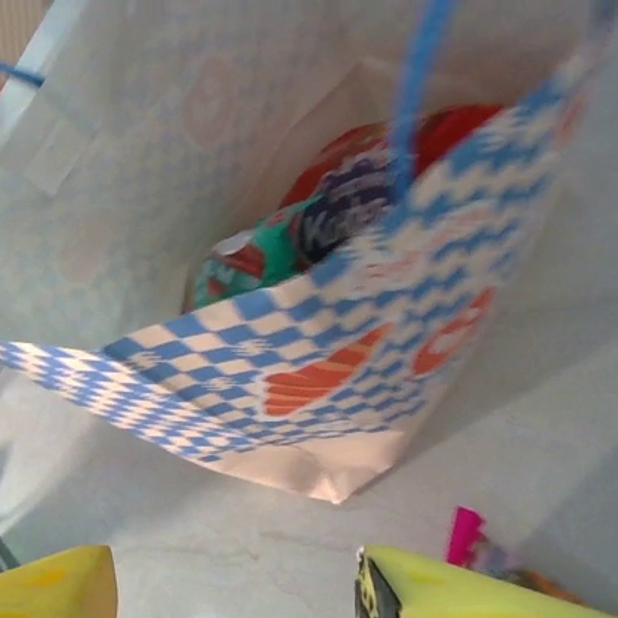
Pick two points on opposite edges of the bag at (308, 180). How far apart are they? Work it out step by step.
True size: about 24.1 cm
Opposite edges: (67, 41), (499, 291)
Size in the image = sqrt((499 - 67)^2 + (291 - 41)^2) = 499 px
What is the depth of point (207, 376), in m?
0.212
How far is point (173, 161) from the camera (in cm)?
37.7
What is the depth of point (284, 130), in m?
0.420
